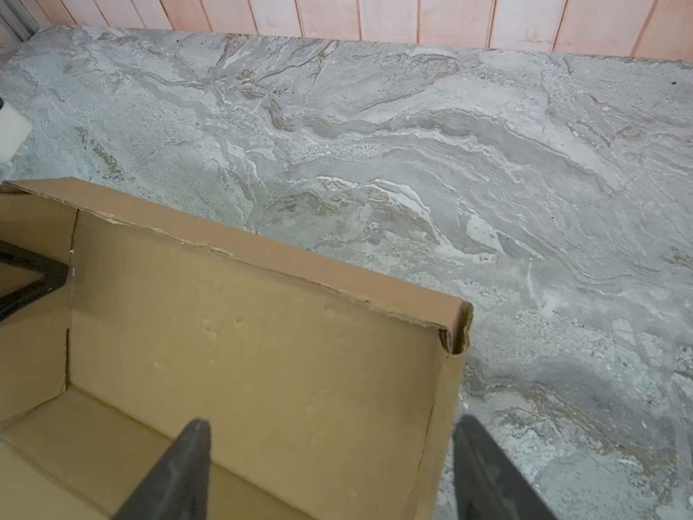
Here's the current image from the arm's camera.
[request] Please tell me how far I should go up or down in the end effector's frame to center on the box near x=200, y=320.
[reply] Down by 9.9 cm.
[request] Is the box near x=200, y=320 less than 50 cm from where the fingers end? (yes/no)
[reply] Yes.
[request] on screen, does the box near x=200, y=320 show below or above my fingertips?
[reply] Above.
